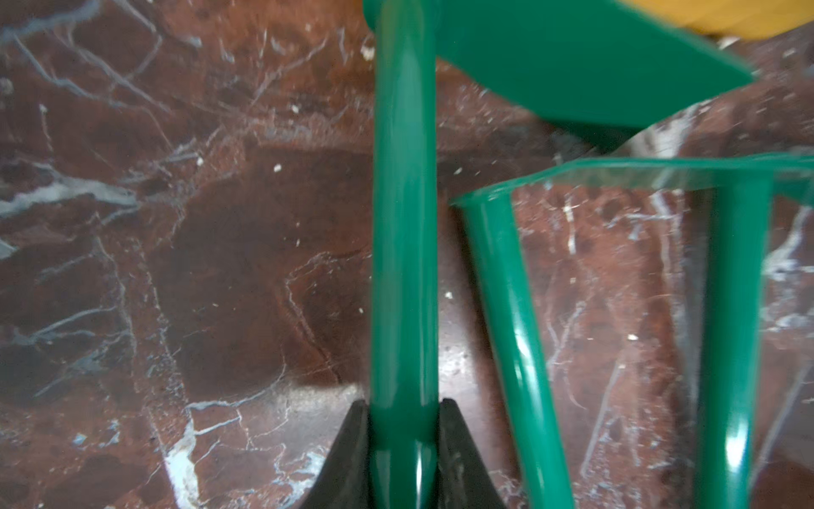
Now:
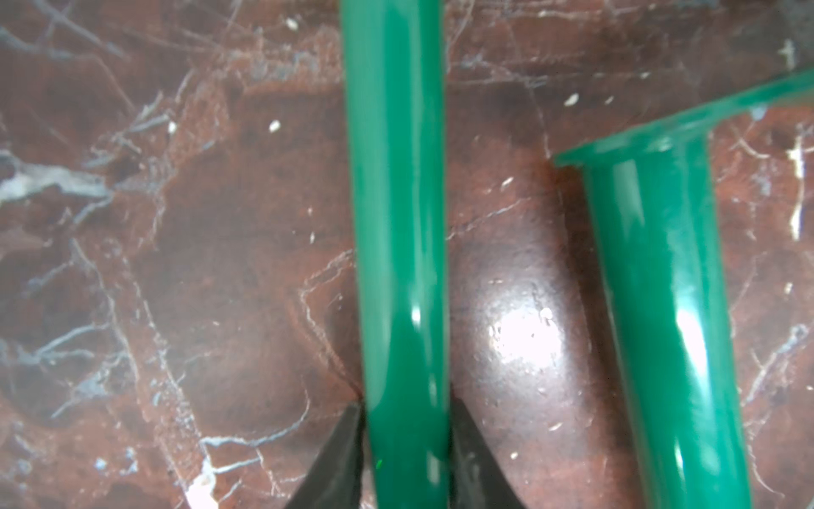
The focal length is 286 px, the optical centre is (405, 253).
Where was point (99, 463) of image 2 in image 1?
[78, 438]
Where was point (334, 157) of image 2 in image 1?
[317, 190]
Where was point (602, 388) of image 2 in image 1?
[483, 344]
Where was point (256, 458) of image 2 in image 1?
[235, 418]
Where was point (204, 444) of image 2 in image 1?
[189, 409]
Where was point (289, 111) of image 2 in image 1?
[288, 160]
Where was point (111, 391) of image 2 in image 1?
[106, 367]
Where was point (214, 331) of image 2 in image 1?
[212, 311]
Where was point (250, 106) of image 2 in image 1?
[261, 154]
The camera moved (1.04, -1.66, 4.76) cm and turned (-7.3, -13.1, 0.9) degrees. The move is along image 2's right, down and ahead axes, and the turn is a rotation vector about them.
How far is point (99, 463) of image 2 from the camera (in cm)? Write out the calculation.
Same point in image 1: (78, 438)
Lens distortion: small, but non-square pixels can throw off triangulation
Depth by eye ≈ 10.5 cm
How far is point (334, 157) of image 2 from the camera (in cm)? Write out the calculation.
Same point in image 1: (317, 190)
Lens distortion: small
Without the rotation = (317, 190) rotated by (7.3, 13.1, -0.9) degrees = (382, 155)
Shift in x = 382 - 334 = 48 px
Pixels from centre = 382 - 405 = -23 px
Depth = (focal length × move right - pixels from centre × move ahead) / shift = (286 × 1.04 - (-23) × 4.76) / 48 = (297.44 - (-109.48)) / 48 = 406.92 / 48 = 8.5 cm
